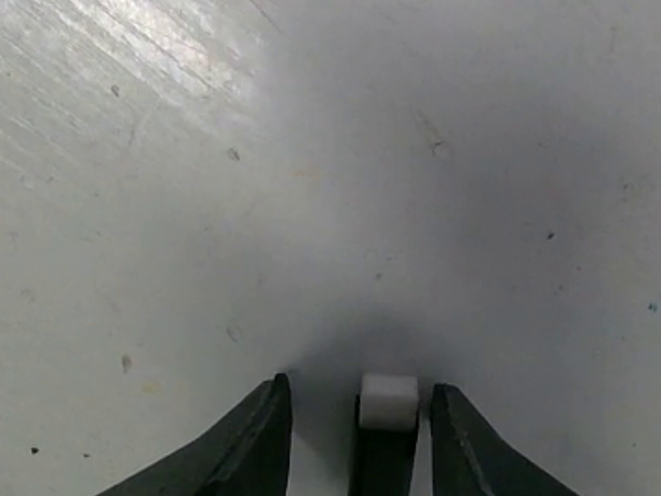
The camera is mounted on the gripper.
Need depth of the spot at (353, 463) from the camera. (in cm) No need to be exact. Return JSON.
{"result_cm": 15}
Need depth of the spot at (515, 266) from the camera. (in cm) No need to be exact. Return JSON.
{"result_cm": 14}
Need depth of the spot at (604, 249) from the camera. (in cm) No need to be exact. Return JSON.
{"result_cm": 13}
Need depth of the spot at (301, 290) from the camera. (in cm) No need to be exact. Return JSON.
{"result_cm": 14}
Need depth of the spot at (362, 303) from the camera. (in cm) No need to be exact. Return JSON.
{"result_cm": 14}
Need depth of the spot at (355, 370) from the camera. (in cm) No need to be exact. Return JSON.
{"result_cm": 15}
